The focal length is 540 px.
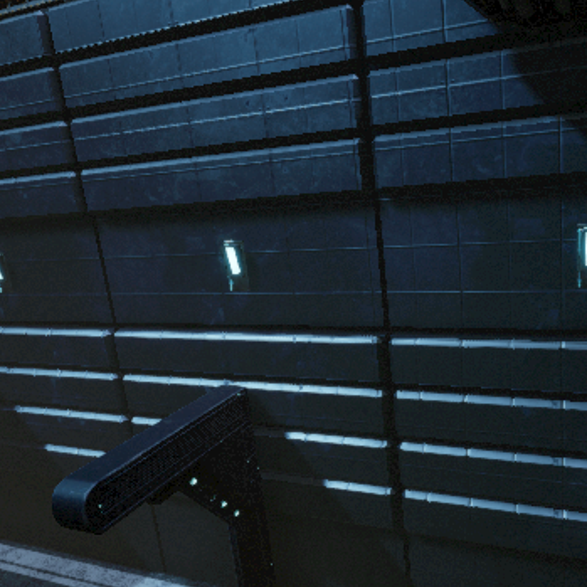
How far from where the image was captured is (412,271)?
27.6ft

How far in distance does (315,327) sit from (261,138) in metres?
3.33

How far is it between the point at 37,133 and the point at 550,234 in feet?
31.8

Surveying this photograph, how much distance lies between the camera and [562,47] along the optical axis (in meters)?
6.52

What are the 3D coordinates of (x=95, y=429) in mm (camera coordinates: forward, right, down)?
(12693, -4187, 3006)

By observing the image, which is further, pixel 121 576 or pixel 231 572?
pixel 121 576

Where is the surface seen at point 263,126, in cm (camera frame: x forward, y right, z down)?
(898, -41, -267)

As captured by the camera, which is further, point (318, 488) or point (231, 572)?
point (231, 572)

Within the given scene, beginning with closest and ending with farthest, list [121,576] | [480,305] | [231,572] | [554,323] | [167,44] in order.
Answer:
[554,323]
[480,305]
[167,44]
[231,572]
[121,576]

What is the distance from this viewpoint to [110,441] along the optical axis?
1255 cm

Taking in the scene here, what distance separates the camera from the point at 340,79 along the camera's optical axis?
817cm

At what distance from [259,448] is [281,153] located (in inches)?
216

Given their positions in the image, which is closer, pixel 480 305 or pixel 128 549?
pixel 480 305

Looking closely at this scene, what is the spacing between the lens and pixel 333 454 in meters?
9.70

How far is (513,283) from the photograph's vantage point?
301 inches

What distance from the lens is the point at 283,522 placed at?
10940mm

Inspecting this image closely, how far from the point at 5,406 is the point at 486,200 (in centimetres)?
1221

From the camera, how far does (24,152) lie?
1176 cm

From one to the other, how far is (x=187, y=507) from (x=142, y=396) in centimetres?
269

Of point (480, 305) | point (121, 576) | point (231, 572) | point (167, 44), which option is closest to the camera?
point (480, 305)

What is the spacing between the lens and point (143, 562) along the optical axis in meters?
13.3

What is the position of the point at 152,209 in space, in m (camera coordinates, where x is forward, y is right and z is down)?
(10.58, -2.47, -1.53)

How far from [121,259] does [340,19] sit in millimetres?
6271
